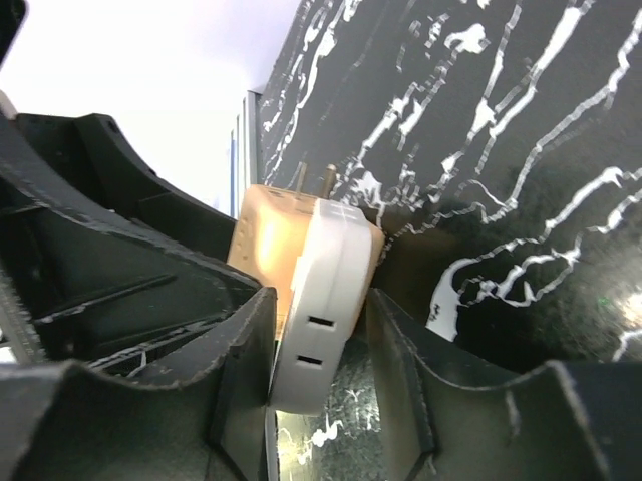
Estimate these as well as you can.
- 3D dist pixel (398, 45) to pixel (577, 381) (millimeters): 194
- camera range to pixel (235, 138) (millimeters): 520
- pixel (338, 164) depth value (millimeters): 234
- pixel (577, 381) observed depth (millimeters): 33
- pixel (398, 45) depth (millimeters): 192
